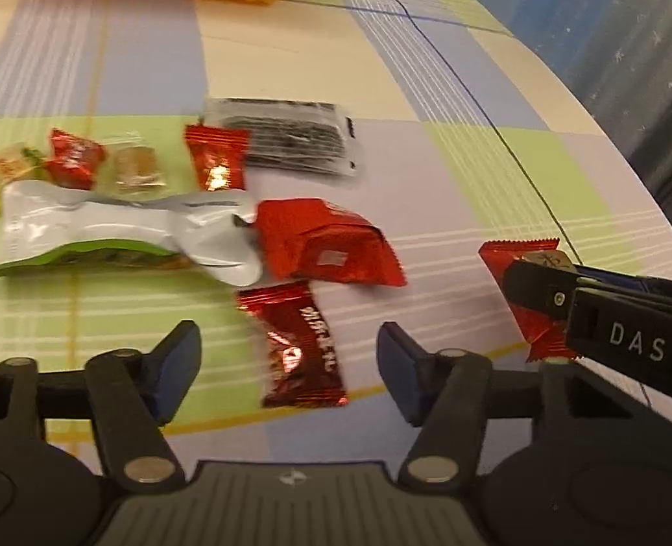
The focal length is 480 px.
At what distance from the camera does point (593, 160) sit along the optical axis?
0.38m

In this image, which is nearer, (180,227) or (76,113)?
(180,227)

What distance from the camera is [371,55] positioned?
14.26 inches

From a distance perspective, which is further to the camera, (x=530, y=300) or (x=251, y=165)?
(x=251, y=165)

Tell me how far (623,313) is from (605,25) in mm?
1115

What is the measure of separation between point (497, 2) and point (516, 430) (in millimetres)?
918

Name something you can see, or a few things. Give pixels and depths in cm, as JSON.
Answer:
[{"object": "small dark red candy", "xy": [295, 348], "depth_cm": 17.8}, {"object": "larger red packet", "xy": [327, 244], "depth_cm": 20.6}]

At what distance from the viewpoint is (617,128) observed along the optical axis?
1.02 metres

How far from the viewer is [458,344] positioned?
22.3cm

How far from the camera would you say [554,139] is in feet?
1.24

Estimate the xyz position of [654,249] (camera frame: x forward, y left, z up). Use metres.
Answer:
(0.332, -0.260, 0.010)

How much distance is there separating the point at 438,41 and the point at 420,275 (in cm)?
29.3

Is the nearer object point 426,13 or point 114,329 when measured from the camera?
point 114,329

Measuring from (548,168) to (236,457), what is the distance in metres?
0.31

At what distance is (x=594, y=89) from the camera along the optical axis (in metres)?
1.01

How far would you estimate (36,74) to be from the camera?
235 millimetres

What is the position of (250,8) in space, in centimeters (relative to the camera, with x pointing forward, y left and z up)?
(35.1, 6.8, 21.7)

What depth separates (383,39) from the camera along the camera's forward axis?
38.7 centimetres
